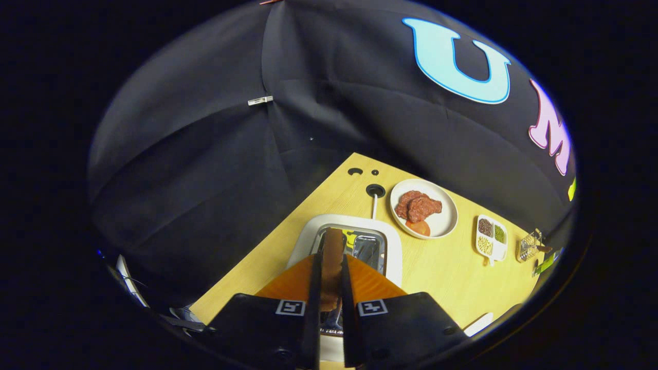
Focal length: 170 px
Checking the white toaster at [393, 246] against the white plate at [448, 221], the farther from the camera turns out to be the white plate.
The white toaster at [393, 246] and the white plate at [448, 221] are 30.3 centimetres apart.
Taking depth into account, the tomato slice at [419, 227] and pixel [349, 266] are 31.3 centimetres apart.
